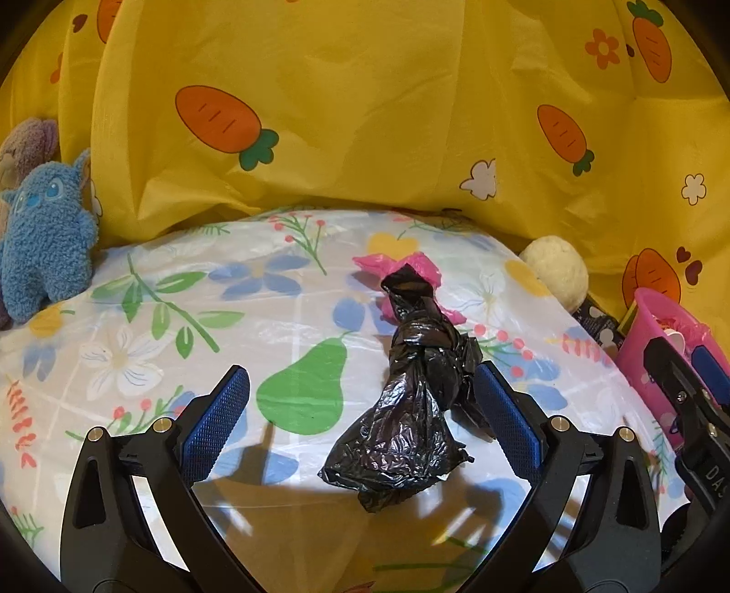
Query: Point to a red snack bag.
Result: There isn't a red snack bag in this view.
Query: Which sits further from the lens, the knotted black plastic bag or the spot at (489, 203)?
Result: the spot at (489, 203)
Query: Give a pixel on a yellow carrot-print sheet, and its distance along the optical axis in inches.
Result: (365, 113), 10.5 inches
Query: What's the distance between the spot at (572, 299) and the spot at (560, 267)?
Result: 2.2 inches
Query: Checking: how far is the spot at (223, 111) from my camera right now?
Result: 10.9 inches
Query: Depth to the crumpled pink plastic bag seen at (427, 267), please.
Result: 9.1 inches
